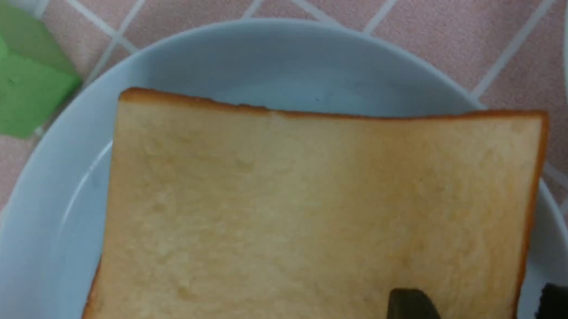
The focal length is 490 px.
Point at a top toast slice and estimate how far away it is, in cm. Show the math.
Position in the image: (292, 219)
Edges: (104, 241), (524, 265)
Apparent size = √((524 - 104)² + (265 - 241)²) = 421 px
Actual size ≈ 11.1 cm
Distance = focal length · actual size / apparent size = 490 · 11.1 / 421 = 12.9 cm
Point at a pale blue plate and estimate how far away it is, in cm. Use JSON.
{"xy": [45, 245], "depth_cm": 18.3}
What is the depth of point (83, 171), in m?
0.178
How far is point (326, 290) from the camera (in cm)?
12.8
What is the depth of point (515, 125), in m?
0.116
